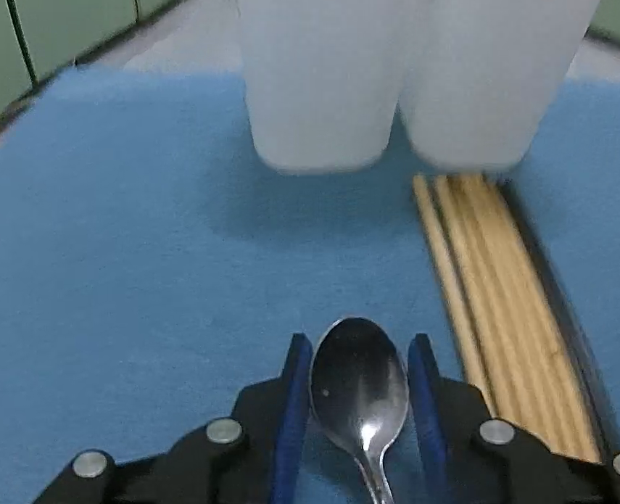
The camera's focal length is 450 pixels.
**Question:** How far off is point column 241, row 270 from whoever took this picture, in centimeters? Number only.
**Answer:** 18.2

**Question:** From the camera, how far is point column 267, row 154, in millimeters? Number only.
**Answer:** 204

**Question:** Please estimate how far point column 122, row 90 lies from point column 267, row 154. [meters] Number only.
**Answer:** 0.146

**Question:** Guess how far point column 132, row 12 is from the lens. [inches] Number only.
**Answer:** 55.7

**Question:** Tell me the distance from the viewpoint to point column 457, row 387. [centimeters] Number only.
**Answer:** 9.4

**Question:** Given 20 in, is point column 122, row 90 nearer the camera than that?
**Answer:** yes

